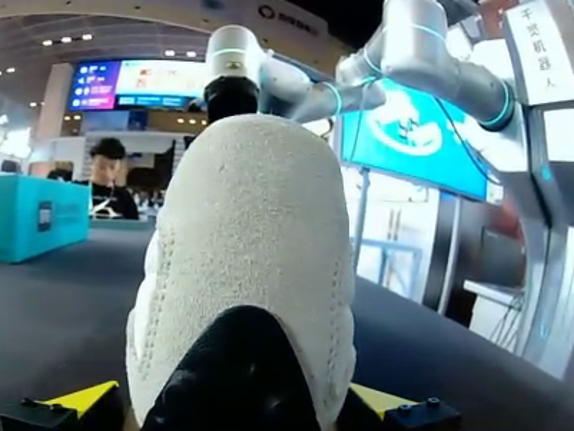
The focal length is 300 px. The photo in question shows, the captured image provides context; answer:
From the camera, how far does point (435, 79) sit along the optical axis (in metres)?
0.447

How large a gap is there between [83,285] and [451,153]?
1956mm

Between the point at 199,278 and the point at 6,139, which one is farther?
the point at 6,139

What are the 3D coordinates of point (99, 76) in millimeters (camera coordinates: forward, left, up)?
(5879, 4302, 3695)

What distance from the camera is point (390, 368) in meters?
0.211

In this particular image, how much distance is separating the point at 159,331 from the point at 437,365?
254 millimetres

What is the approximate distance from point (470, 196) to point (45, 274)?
2068 millimetres

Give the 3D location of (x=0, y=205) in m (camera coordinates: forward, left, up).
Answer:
(0.305, 0.421, 0.042)

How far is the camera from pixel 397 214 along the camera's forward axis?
366.4cm

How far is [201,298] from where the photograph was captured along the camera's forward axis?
64 millimetres

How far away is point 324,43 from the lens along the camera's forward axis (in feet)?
22.646

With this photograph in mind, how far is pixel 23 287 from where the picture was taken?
23.7cm

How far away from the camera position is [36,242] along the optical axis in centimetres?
38.5

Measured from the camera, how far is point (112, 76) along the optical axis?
6.001 m

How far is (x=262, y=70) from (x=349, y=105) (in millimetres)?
327

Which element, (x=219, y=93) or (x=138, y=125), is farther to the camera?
(x=138, y=125)

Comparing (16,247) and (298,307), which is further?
(16,247)

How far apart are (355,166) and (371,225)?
7.947ft

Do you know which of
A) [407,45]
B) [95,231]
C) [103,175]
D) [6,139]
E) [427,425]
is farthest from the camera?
[6,139]

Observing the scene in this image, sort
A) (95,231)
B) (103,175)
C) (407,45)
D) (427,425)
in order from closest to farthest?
1. (427,425)
2. (407,45)
3. (95,231)
4. (103,175)

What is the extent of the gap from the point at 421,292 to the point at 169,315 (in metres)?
2.256

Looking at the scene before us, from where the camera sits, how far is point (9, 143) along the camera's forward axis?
4.625m

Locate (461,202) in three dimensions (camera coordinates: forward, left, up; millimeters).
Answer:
(1826, -1194, 141)
